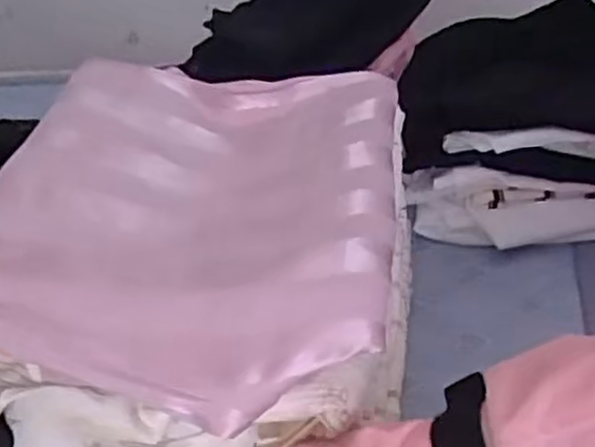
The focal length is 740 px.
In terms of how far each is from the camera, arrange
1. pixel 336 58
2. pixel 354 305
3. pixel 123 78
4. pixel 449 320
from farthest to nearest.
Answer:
pixel 336 58 > pixel 449 320 > pixel 123 78 > pixel 354 305

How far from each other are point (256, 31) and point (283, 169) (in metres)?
0.40

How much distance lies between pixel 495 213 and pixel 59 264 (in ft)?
1.32

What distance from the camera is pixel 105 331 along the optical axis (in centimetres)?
36.3

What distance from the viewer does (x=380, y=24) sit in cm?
84.6

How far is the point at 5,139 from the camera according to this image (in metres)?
0.74

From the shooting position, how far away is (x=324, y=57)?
84.6 centimetres

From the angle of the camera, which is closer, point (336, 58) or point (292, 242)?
point (292, 242)

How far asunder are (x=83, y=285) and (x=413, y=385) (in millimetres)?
261

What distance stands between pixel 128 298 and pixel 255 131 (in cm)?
17.6

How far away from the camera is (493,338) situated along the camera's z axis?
1.856ft

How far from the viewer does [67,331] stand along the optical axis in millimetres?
367

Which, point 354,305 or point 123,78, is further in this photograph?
point 123,78

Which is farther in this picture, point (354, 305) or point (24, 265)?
point (24, 265)

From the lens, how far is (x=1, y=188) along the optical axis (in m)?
0.43

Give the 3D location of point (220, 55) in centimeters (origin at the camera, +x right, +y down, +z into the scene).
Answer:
(-8.3, -18.3, 82.2)

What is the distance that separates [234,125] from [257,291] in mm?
191

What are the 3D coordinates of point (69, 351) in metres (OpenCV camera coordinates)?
(-0.110, 0.063, 0.361)

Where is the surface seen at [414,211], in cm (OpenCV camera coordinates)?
(11.0, -1.0, 68.6)

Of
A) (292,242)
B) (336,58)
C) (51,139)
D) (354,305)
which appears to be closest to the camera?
(354,305)

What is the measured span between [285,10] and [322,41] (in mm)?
53

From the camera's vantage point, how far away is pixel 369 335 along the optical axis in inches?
13.27

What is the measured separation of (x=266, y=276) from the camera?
14.38 inches
